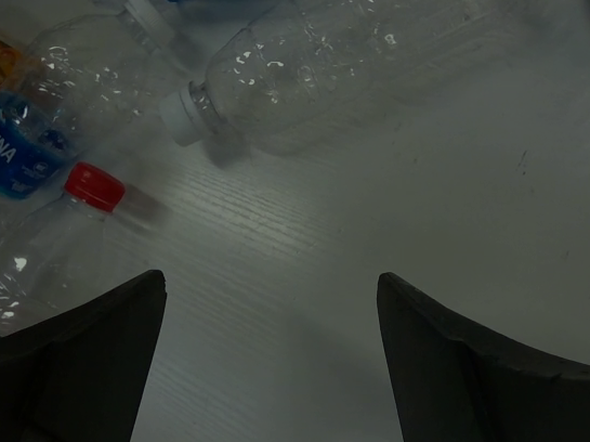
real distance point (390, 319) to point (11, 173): 24.0 centimetres.
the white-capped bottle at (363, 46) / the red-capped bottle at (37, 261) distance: 25.4 centimetres.
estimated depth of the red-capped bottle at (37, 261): 27.9 centimetres.
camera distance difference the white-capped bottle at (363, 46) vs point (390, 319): 13.2 centimetres.
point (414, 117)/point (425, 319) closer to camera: Point (425, 319).
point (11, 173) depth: 25.0 centimetres.
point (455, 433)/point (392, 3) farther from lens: Point (392, 3).
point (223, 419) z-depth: 24.8 centimetres.
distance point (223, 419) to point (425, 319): 19.1 centimetres.
